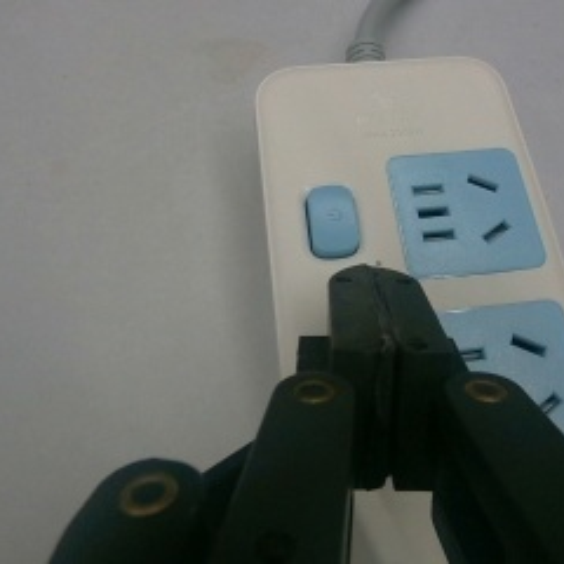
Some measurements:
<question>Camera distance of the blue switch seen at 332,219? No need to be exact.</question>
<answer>12 cm</answer>
